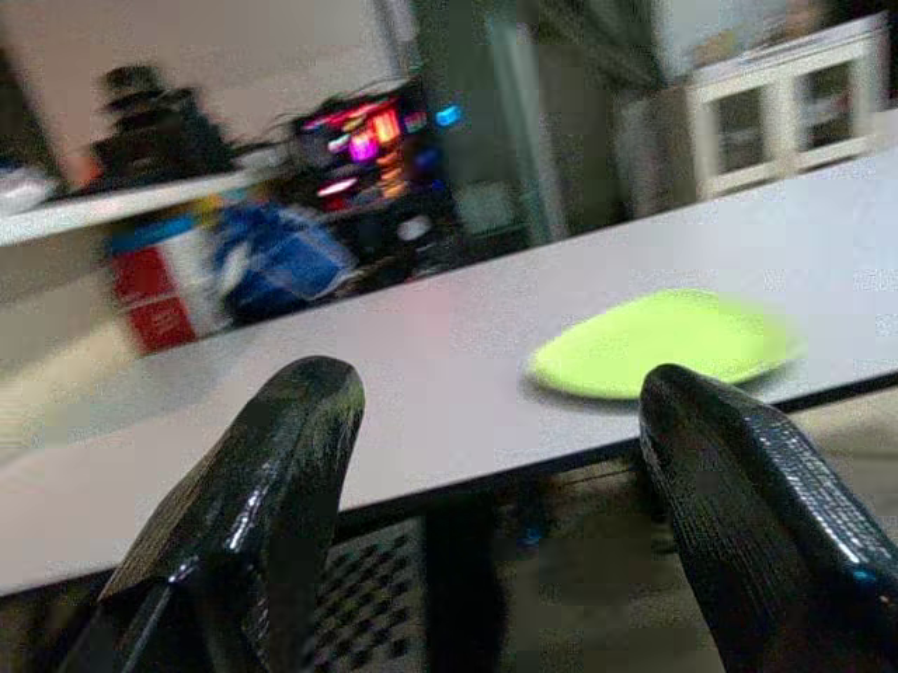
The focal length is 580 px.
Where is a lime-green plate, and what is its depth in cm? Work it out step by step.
Pixel: (575, 363)
Opposite edges: (529, 363), (783, 324)
Apparent span = sqrt((783 - 529)^2 + (363 - 324)^2) = 257 px
Physical span ≈ 21.8 cm
Depth = focal length * physical span / apparent span = 580 * 21.8 / 257 = 49.2 cm
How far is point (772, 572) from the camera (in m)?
0.064
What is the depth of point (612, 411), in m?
0.440
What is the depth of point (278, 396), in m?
0.082
